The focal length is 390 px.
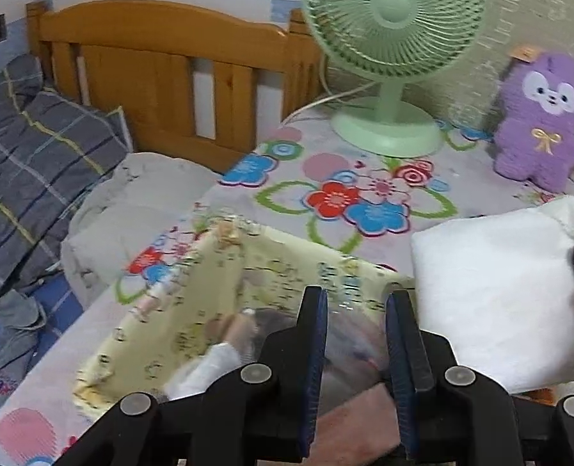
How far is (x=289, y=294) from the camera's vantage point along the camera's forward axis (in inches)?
10.81

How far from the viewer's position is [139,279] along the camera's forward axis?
343mm

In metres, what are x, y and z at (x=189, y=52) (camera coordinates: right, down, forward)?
(-0.214, -0.364, 0.738)

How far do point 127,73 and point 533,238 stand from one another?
949 millimetres

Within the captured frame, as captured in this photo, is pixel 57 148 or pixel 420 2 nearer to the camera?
pixel 420 2

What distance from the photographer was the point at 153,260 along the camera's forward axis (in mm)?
362

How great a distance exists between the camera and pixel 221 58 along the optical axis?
2.349 feet

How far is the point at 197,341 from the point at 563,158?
52.1 centimetres

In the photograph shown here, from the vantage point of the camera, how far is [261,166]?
489mm

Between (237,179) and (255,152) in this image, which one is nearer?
(237,179)

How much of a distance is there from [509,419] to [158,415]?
0.232 feet

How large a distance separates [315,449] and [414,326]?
5.88 inches

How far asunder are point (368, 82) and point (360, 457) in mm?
611

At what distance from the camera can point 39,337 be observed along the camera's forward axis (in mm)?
601

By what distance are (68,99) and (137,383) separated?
37.37 inches

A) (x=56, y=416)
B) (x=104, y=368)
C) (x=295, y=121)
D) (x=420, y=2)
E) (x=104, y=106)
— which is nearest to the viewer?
(x=104, y=368)

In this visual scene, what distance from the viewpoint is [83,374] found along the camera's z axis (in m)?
0.169

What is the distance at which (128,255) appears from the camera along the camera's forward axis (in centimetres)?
48.8

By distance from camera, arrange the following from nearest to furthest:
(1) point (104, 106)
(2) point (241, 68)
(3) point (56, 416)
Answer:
(3) point (56, 416) < (2) point (241, 68) < (1) point (104, 106)

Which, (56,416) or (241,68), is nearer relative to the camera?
(56,416)

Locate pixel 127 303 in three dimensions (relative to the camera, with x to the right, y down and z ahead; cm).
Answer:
(-14.1, 6.3, 32.2)

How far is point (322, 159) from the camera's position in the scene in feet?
1.661

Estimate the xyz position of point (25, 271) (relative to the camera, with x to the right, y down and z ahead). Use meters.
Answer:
(-0.534, 0.089, 0.667)
